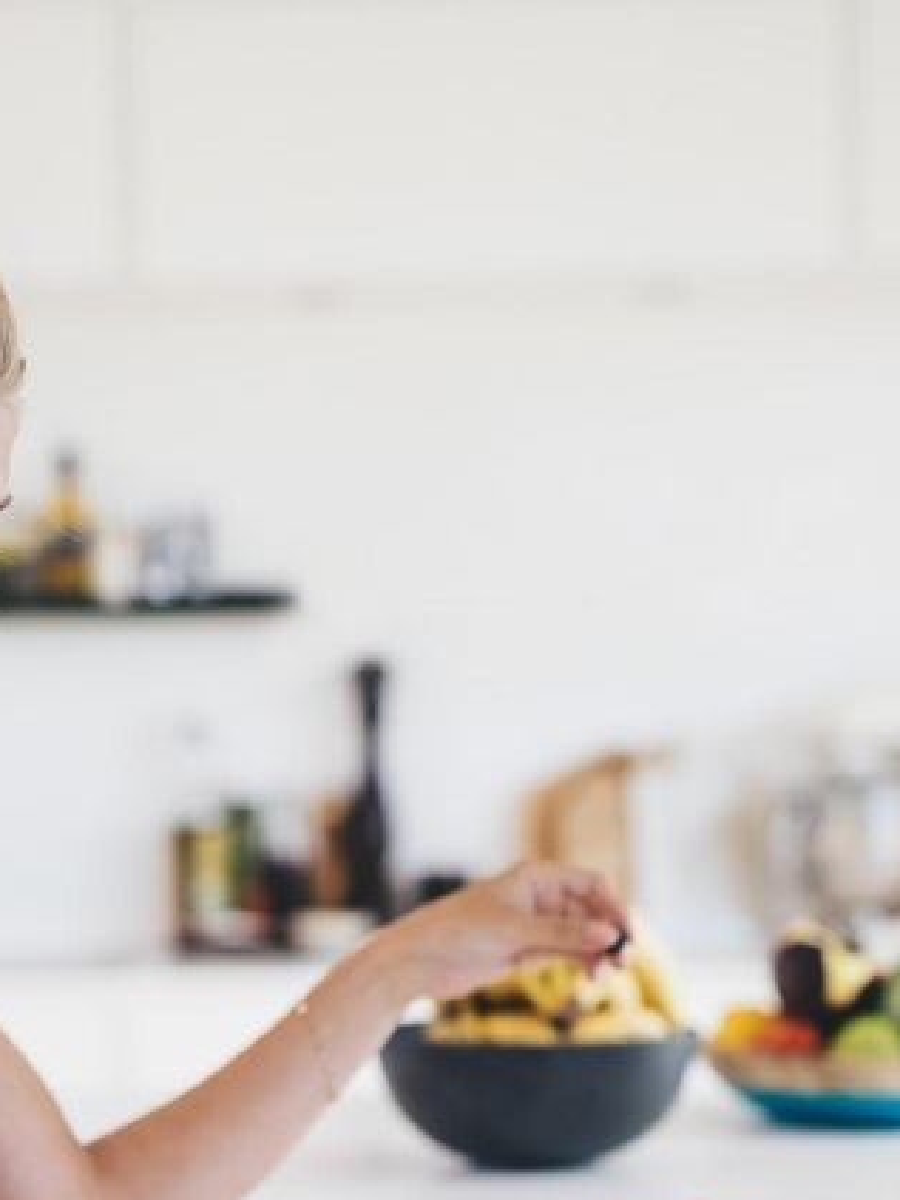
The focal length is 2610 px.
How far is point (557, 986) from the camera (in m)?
2.160
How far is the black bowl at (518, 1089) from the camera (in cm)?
213.1
